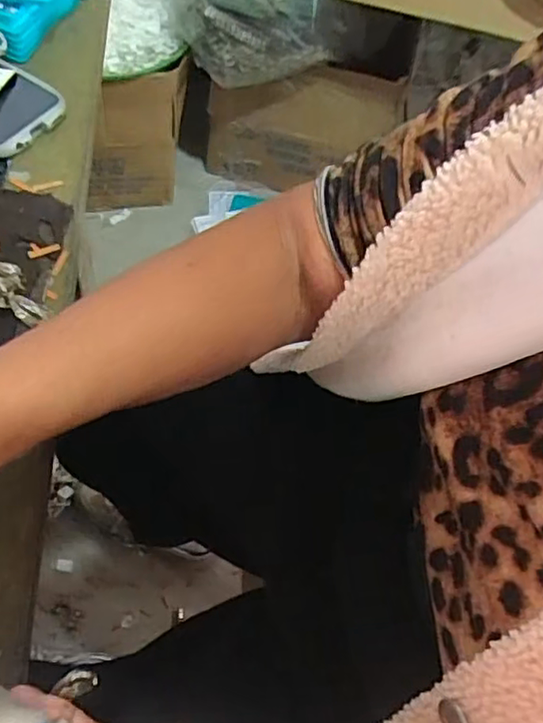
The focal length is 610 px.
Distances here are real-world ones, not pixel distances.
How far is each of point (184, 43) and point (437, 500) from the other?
1150mm

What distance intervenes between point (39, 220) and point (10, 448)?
7.83 inches

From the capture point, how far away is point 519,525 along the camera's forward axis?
0.925 feet

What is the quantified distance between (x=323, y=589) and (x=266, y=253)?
361mm

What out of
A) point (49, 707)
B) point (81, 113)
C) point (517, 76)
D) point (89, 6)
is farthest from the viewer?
point (89, 6)

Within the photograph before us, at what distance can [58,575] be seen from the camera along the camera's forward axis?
93.9 centimetres

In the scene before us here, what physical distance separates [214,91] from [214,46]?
99mm

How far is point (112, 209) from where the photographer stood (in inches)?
54.47

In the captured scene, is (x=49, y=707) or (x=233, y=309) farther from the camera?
(x=233, y=309)

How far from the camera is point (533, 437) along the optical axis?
282 mm

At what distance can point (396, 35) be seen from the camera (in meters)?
1.376

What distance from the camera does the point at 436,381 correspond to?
32.5 centimetres

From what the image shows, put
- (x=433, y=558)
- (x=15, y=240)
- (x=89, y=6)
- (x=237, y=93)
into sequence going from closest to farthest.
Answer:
(x=433, y=558) → (x=15, y=240) → (x=89, y=6) → (x=237, y=93)

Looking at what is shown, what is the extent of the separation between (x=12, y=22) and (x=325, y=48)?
34.97 inches

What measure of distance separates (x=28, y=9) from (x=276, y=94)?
0.889 metres

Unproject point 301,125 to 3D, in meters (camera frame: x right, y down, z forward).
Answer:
(0.057, -0.514, 1.423)

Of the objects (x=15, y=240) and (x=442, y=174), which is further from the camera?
(x=15, y=240)

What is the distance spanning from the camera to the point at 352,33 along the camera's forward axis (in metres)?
1.299

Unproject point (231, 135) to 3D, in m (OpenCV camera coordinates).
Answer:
(-0.098, -0.491, 1.399)

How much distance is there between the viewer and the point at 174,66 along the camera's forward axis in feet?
4.021

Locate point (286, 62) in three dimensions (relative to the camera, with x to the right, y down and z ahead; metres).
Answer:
(0.020, -0.570, 1.252)

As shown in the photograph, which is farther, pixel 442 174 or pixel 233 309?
pixel 233 309

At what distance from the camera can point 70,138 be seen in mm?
470
